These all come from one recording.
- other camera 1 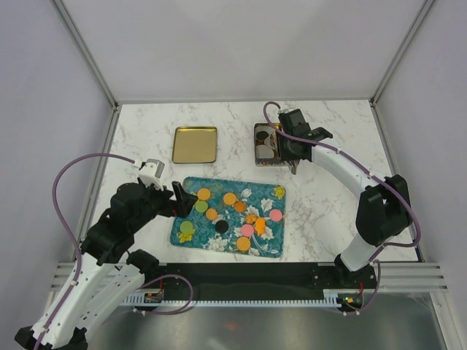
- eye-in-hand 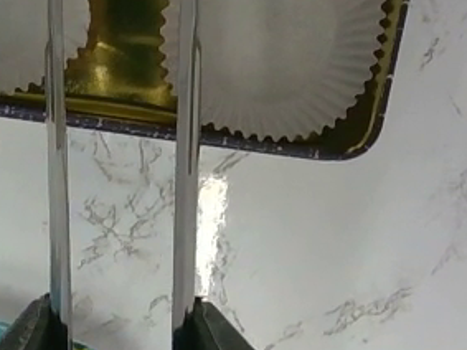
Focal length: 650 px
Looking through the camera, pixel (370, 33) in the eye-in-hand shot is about 22.9cm away.
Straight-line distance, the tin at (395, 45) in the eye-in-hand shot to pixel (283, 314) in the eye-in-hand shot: 12.1cm.
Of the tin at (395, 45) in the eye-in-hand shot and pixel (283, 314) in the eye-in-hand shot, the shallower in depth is the tin at (395, 45) in the eye-in-hand shot.
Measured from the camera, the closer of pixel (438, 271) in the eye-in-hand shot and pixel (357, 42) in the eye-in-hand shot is pixel (357, 42) in the eye-in-hand shot.
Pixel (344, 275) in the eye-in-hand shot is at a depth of 27.8cm.
